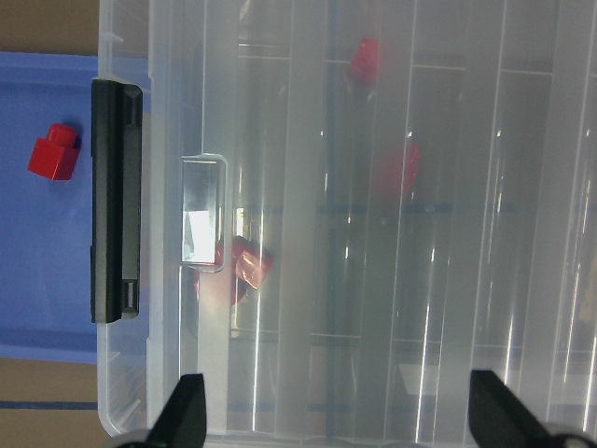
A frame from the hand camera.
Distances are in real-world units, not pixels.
Euclidean the spot at pixel 67,326–the spot at pixel 10,185	6.7 inches.
distance camera to the spot at pixel 42,246	19.1 inches.
the spot at pixel 67,326 z distance from camera	19.5 inches.
the spot at pixel 10,185 z-depth	18.8 inches.
estimated 3D distance, the spot at pixel 43,219 to the spot at pixel 42,246	1.2 inches.
deeper of the spot at pixel 166,406 and the spot at pixel 6,154	The spot at pixel 6,154.
